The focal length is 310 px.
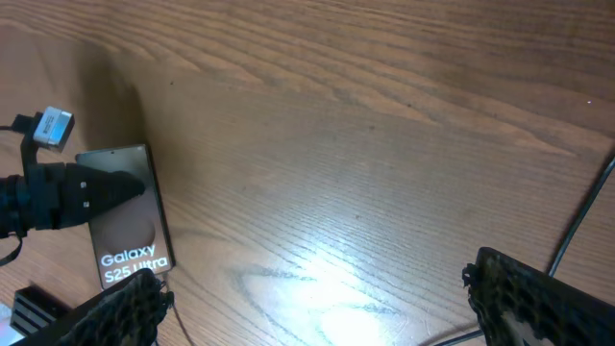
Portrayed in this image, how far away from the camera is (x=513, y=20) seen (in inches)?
10.20

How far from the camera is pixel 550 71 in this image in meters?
0.251

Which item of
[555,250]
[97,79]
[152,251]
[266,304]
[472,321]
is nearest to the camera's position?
[555,250]

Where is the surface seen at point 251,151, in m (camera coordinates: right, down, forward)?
(-0.059, -0.022, 0.346)

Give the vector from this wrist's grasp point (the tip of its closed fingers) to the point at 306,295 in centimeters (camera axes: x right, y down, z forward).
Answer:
(0.2, 9.6, 23.4)

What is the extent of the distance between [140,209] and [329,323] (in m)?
0.259

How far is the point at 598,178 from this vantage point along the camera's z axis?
9.56 inches

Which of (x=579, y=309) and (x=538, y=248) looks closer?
(x=579, y=309)

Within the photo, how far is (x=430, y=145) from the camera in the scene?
0.930 ft

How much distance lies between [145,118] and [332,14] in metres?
0.263

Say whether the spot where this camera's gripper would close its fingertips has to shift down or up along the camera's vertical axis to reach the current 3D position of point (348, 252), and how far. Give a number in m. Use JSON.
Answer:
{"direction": "down", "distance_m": 0.046}

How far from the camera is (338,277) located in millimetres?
316

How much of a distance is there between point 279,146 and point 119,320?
267mm

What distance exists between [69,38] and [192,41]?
21.8cm

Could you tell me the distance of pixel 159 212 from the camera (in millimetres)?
387

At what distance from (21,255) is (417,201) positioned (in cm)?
60.1

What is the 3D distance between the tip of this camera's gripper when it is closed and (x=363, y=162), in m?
0.222

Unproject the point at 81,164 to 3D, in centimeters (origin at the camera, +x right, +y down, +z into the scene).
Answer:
(-24.3, -0.7, 33.6)

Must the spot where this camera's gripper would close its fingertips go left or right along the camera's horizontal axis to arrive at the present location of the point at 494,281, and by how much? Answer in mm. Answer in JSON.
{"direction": "right", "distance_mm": 51}

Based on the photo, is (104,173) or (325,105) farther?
(104,173)

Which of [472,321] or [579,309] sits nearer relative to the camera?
[579,309]

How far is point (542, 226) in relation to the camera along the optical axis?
25.6 cm

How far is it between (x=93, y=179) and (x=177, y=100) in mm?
128

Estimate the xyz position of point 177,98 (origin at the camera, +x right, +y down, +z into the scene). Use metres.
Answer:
(-0.155, -0.089, 0.379)

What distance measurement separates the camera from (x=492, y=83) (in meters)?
0.266

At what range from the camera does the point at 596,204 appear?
0.798 ft

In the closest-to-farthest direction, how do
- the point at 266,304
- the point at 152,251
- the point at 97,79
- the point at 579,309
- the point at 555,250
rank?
the point at 579,309
the point at 555,250
the point at 266,304
the point at 152,251
the point at 97,79
